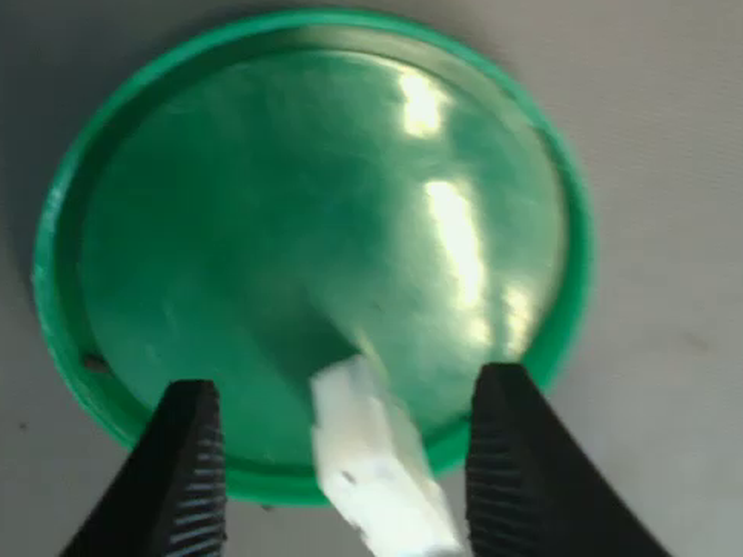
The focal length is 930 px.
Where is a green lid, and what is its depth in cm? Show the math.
Position in the image: (267, 206)
Opposite edges: (75, 142), (554, 368)
Size in pixels = √((554 - 75)² + (368 - 142)²) = 530 px
Physical size ≈ 9.0 cm
Depth = focal length × physical size / size in pixels = 930 × 9.0 / 530 = 15.8 cm
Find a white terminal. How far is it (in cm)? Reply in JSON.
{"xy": [373, 465], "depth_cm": 14.1}
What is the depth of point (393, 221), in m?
0.15
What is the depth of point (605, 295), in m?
0.16
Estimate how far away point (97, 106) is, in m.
0.14
